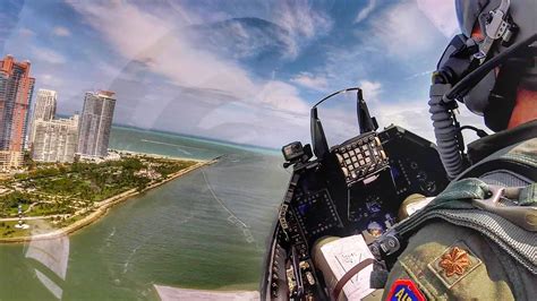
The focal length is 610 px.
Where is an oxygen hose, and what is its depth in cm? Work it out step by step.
Location: (445, 130)
Endpoints: (435, 84), (454, 178)
Span in the image = √((454 − 435)² + (178 − 84)²) = 96 px
True span ≈ 22.3 cm
Depth = focal length × true span / span in the image = 610 × 22.3 / 96 = 141.7 cm
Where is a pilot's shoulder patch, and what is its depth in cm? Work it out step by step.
Location: (454, 264)
Endpoints: (436, 275), (471, 252)
Span in the image = √((471 − 436)² + (275 − 252)²) = 42 px
True span ≈ 6.5 cm
Depth = focal length × true span / span in the image = 610 × 6.5 / 42 = 94.4 cm
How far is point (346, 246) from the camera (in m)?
1.869
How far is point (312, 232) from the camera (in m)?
2.007
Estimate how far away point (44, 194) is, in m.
1.607
